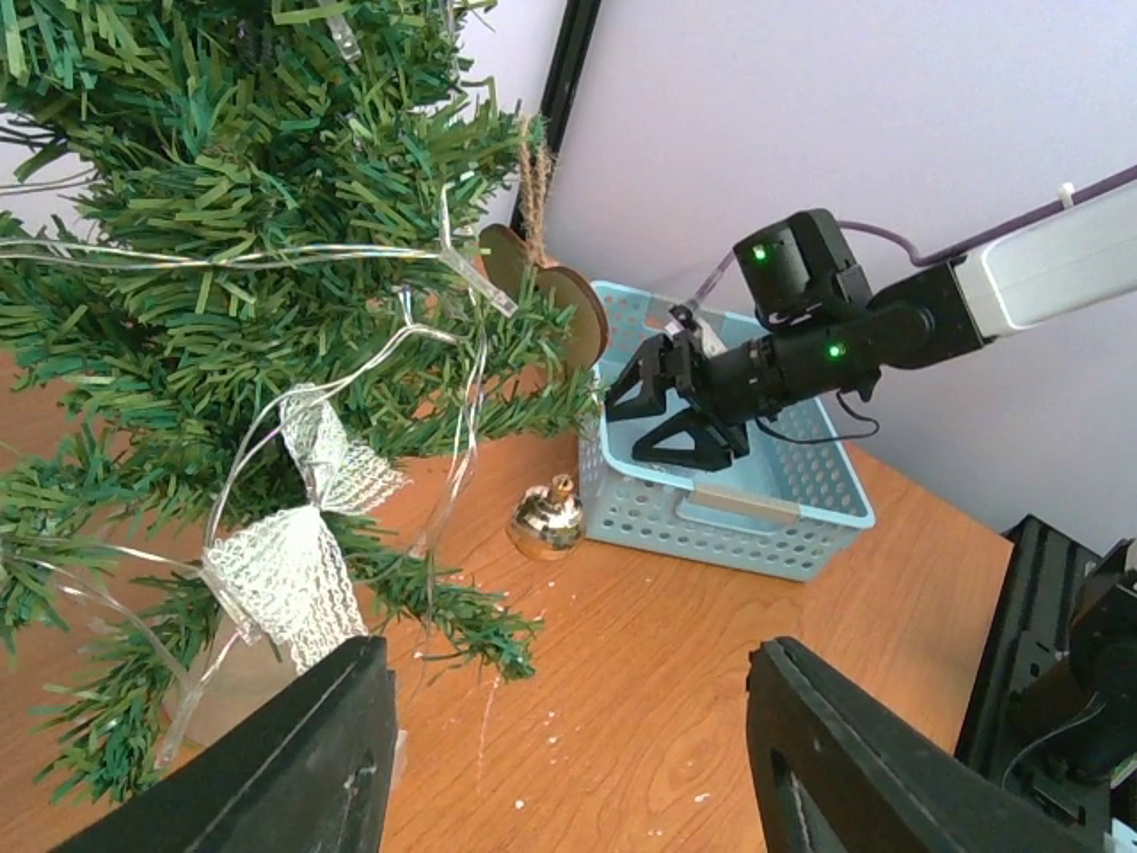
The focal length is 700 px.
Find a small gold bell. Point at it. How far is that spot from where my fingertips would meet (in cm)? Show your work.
Where the fingertips would meet: at (572, 683), depth ≈ 9.5 cm
Small gold bell: at (546, 525), depth ≈ 32.6 cm
Ahead = object depth - fingertip depth = 32.6 - 9.5 = 23.1 cm
Right of the fingertips ≈ -0.9 cm
Down from the fingertips ≈ 1.0 cm
Total distance = √(ahead² + right² + down²) = √(23.1² + (-0.9)² + 1.0²) = 23.1 cm
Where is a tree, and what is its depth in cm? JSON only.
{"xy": [231, 134], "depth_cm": 14.8}
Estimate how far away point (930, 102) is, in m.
0.674
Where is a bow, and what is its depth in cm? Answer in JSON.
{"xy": [278, 578], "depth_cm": 20.2}
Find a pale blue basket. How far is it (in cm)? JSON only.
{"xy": [775, 514], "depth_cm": 48.3}
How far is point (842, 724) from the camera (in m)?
0.070
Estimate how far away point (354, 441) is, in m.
0.261
